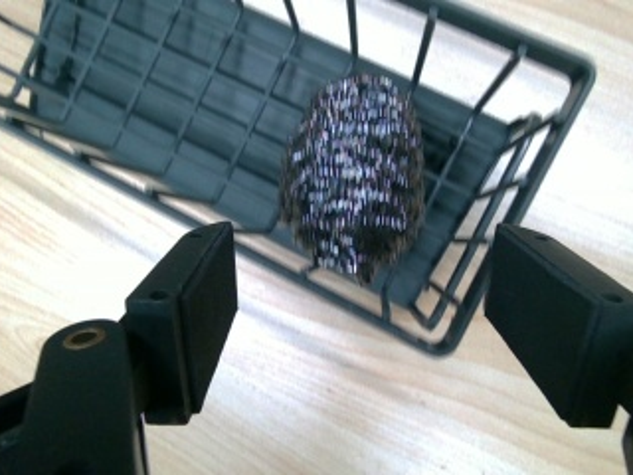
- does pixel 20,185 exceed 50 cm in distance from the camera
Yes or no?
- no
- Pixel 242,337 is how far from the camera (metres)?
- 0.232 m
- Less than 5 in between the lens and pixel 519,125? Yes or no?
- no
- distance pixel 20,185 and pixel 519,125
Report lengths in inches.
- 10.7 in
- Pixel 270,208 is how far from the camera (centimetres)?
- 21.1 cm
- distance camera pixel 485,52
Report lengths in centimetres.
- 21.5 cm
